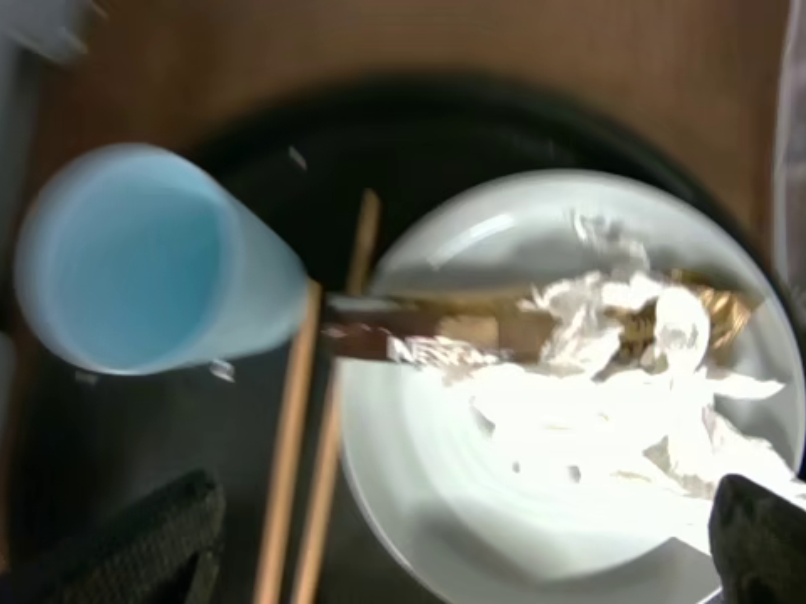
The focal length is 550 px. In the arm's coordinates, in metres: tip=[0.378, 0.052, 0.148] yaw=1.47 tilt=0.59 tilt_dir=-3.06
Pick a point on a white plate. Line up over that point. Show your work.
White plate: at (499, 539)
Going straight down, the gripper lands at: (502, 434)
Offset right in the picture ~ -0.002 m
Offset up in the picture ~ -0.046 m
Picture right, in the arm's axes = (cos(yaw), sin(yaw)) = (cos(1.47), sin(1.47)) = (0.101, 0.995)
Picture up, in the arm's axes = (-sin(yaw), cos(yaw)) = (-0.995, 0.101)
Move = offset right * picture right + offset up * picture up = -0.002 * (0.101, 0.995) + (-0.046) * (-0.995, 0.101) = (0.046, -0.007) m
Target = tip + move = (0.378, 0.052) + (0.046, -0.007) = (0.424, 0.045) m
Length of the move = sqrt(0.046**2 + (-0.007)**2) = 0.047 m
Lined up to begin with (within 0.02 m)? 0.047 >= 0.02, so no
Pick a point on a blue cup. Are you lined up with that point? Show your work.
Blue cup: at (163, 282)
Going straight down, the gripper lands at: (502, 434)
Offset right in the picture ~ -0.152 m
Offset up in the picture ~ 0.064 m
Picture right, in the arm's axes = (cos(yaw), sin(yaw)) = (cos(1.47), sin(1.47)) = (0.101, 0.995)
Picture up, in the arm's axes = (-sin(yaw), cos(yaw)) = (-0.995, 0.101)
Move = offset right * picture right + offset up * picture up = -0.152 * (0.101, 0.995) + 0.064 * (-0.995, 0.101) = (-0.079, -0.145) m
Target = tip + move = (0.378, 0.052) + (-0.079, -0.145) = (0.299, -0.093) m
Length of the move = sqrt((-0.079)**2 + (-0.145)**2) = 0.165 m
Lined up (within 0.02 m)? 0.165 >= 0.02, so no
